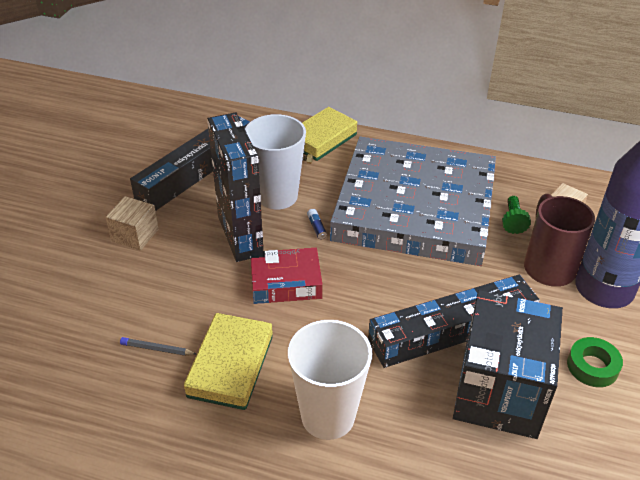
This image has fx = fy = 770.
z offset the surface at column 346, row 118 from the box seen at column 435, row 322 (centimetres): 32.2
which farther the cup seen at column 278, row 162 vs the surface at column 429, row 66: surface at column 429, row 66
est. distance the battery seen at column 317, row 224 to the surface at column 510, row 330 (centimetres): 34.0
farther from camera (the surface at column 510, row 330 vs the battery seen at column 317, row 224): battery seen at column 317, row 224
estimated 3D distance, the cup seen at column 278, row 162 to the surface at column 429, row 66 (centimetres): 207.0
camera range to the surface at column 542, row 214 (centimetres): 99.1
